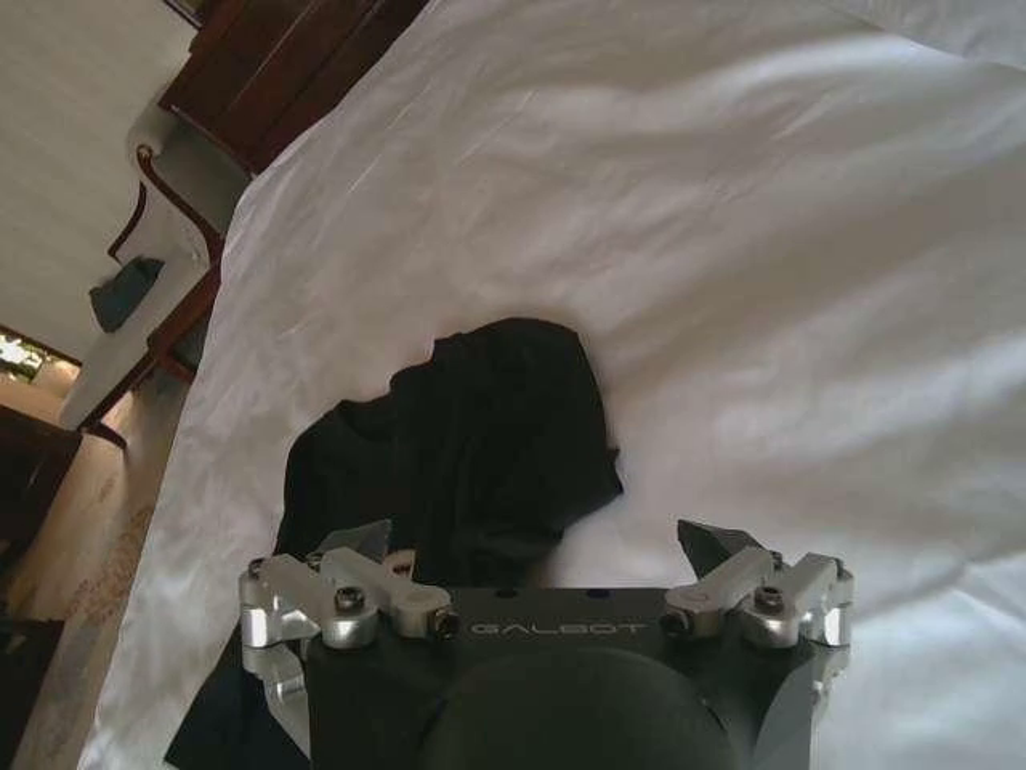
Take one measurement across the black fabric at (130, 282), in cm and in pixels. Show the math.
Physical size ~ 44.0 cm
Edge pixels: (97, 316), (153, 259)
Apparent size = sqrt((153 - 97)**2 + (316 - 259)**2) = 80 px
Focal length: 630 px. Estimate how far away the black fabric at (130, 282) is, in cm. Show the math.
Depth = focal length * physical size / apparent size = 630 * 44.0 / 80 = 346.5 cm
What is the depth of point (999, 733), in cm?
23.8
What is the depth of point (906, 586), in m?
0.273
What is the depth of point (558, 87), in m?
0.704
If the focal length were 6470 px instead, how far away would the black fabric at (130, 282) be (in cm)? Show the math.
Depth = focal length * physical size / apparent size = 6470 * 44.0 / 80 = 3558.5 cm
